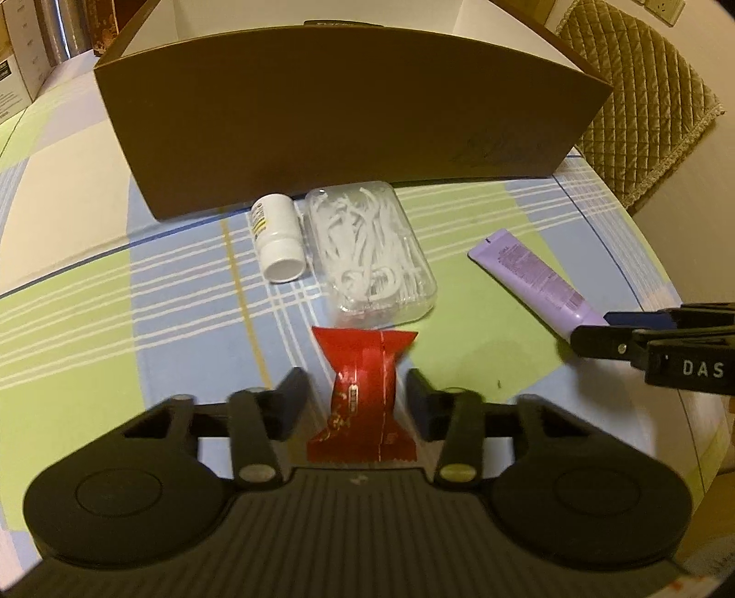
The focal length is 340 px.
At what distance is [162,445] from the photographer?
62 mm

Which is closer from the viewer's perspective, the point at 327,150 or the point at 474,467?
the point at 474,467

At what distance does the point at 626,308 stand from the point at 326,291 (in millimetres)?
248

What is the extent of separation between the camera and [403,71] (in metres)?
0.152

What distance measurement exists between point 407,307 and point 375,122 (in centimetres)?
10.8

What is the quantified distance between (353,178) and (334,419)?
155mm

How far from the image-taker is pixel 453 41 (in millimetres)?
138

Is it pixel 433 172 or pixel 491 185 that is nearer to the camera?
pixel 433 172

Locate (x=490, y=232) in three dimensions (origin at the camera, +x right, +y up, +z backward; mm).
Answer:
(97, 44, -237)

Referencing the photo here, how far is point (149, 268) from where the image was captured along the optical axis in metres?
0.187

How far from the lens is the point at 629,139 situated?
50.8cm

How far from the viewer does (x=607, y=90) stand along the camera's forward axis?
0.587ft

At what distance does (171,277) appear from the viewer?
187 mm

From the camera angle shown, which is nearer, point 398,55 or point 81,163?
point 398,55

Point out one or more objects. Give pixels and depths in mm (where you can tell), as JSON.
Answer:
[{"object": "white bottle", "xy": [275, 239], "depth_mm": 181}, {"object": "table", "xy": [82, 285], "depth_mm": 173}, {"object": "quilted chair", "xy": [643, 106]}, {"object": "cardboard box", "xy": [340, 124], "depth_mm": 176}, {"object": "red packet", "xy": [363, 395], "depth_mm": 139}]

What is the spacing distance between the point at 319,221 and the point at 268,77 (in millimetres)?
85

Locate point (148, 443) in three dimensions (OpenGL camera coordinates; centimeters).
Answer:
(-4.8, -3.4, -6.2)

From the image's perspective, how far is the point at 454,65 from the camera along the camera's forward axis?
0.153m
